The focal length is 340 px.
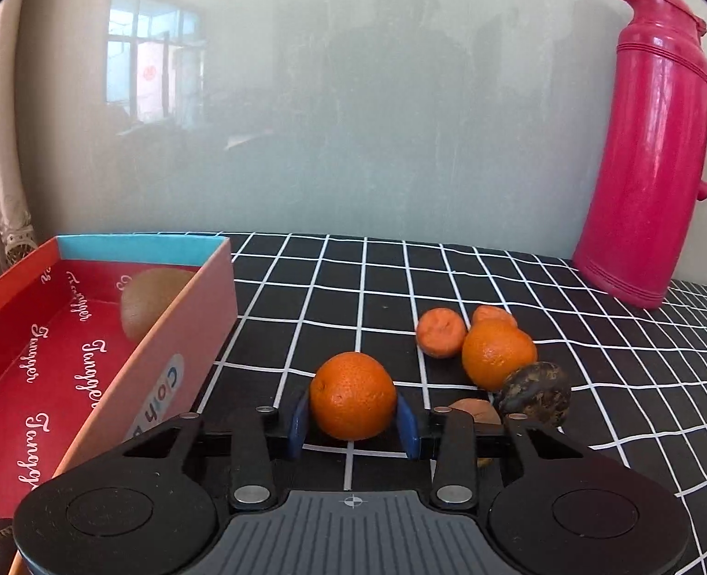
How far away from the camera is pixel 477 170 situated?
0.36 meters

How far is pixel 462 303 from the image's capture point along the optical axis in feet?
0.86

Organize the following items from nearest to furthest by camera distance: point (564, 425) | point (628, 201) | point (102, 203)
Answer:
point (564, 425)
point (628, 201)
point (102, 203)

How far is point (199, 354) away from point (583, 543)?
17.6 cm

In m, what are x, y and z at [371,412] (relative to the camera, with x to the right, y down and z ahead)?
(0.007, 0.047, 0.124)

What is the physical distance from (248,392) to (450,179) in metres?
0.31

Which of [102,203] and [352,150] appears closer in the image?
[352,150]

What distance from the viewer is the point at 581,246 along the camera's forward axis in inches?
13.58

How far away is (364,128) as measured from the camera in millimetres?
344

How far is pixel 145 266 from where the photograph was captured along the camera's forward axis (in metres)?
0.21

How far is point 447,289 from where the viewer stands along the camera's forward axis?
0.922 feet

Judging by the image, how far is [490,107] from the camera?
322mm

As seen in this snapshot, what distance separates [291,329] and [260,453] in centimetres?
15.0

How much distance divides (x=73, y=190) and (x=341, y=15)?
0.43 metres

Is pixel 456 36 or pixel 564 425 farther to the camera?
pixel 456 36

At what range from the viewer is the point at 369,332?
0.23 meters

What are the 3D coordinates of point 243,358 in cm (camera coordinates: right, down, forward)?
(-6.5, 4.1, 19.4)

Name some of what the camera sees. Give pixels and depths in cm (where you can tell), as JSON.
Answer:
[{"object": "checked counter", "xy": [335, 288], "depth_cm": 27.0}, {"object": "dark mottled fruit", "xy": [533, 393], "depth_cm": 13.8}, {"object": "brown fruit", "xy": [153, 302], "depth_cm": 16.7}, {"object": "red box", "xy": [123, 362]}]
